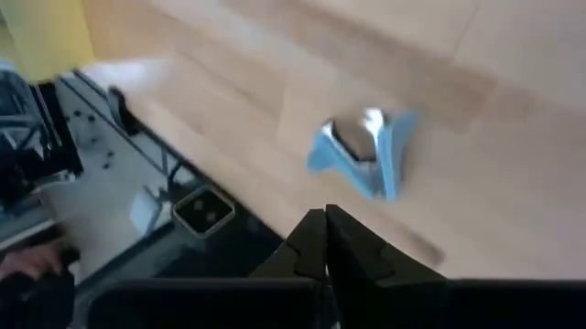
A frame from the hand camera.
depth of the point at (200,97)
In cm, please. It's 25.7 cm away.
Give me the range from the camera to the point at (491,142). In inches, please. That's 5.1 in.
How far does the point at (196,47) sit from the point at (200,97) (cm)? I'd say 4.2 cm.
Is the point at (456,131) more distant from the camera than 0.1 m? Yes.
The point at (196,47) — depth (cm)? I'd say 23.2 cm.
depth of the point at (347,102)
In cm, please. The camera is 16.7 cm from the point at (347,102).
